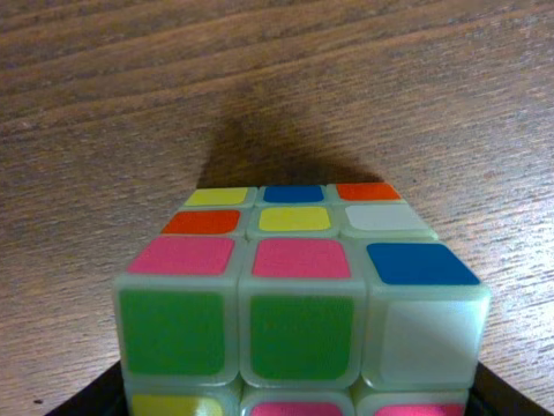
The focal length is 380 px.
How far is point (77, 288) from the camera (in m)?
0.119
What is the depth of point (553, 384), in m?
0.133
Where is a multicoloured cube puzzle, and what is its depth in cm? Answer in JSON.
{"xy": [297, 290], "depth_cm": 5.7}
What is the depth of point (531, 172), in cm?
10.8
